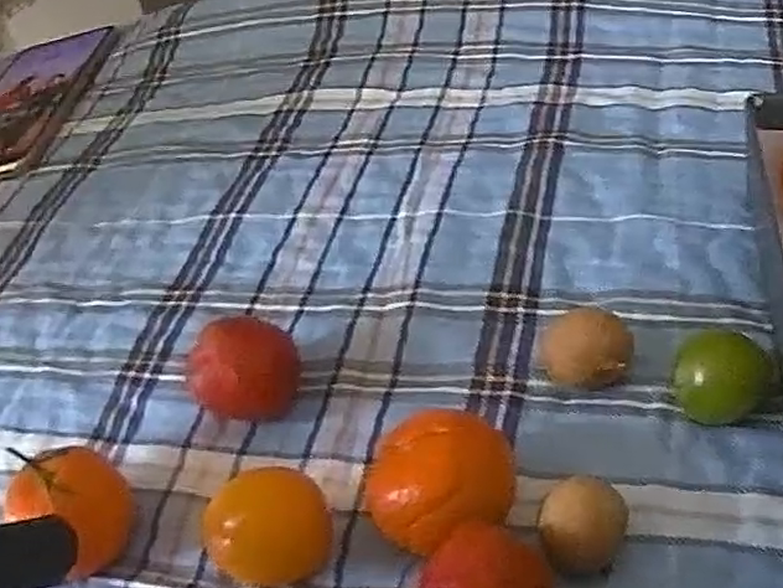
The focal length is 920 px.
**Question:** will need to grip the red fruit seen at 243,366, how wide is it
**Answer:** 3.5 cm

**Question:** What's the depth to the red fruit seen at 243,366?
**Answer:** 26.5 cm

